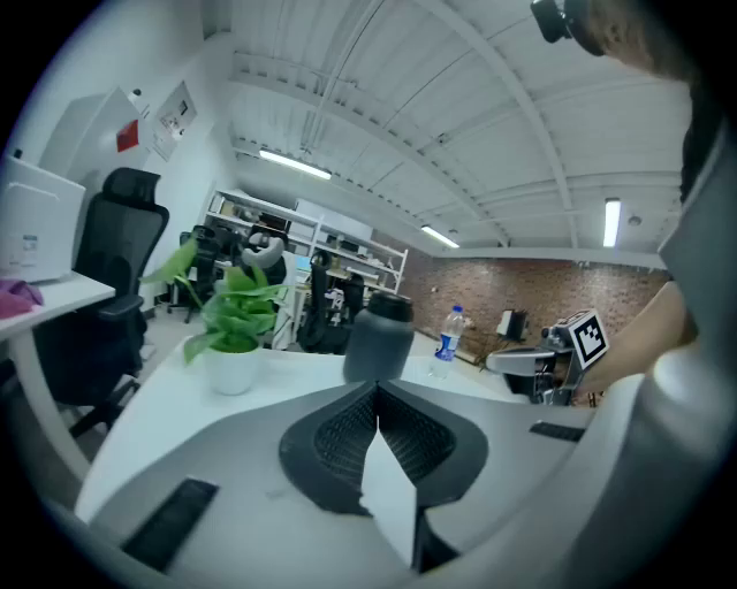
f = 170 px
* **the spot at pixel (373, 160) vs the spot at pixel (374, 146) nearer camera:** the spot at pixel (374, 146)
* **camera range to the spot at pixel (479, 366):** 3.60 m
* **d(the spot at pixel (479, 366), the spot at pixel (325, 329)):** 4.04 m
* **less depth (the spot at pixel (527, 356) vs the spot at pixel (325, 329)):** the spot at pixel (527, 356)
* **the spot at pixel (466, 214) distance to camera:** 3.20 m
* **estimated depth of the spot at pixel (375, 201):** 3.53 m
